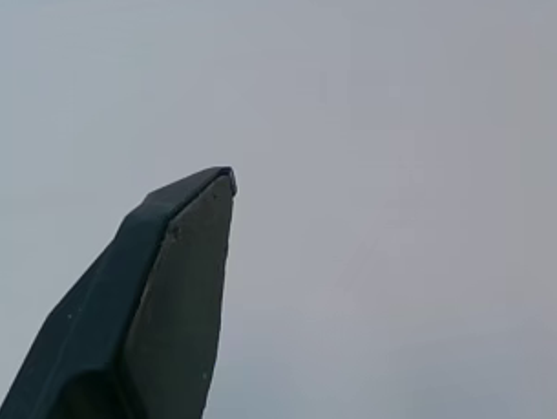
**What distance is point (50,377) from the camera at?
A. 3.2 inches
B. 5.6 inches**
A. 3.2 inches

**How much greater is the camera distance to point (194,218) than to point (114,319)? Give it in inches.**
0.9 inches

**point (141,291) further than 8 inches from cam
A. Yes
B. No**
B. No

**Point (167,352) — depth?
A. 3.7 inches
B. 1.1 inches
C. 2.5 inches
D. 1.7 inches**
A. 3.7 inches

**Range to point (176,246)?
A. 4.0 inches
B. 7.1 inches**
A. 4.0 inches

**i need the depth for point (176,377)
A. 2.7 inches
B. 3.8 inches**
B. 3.8 inches

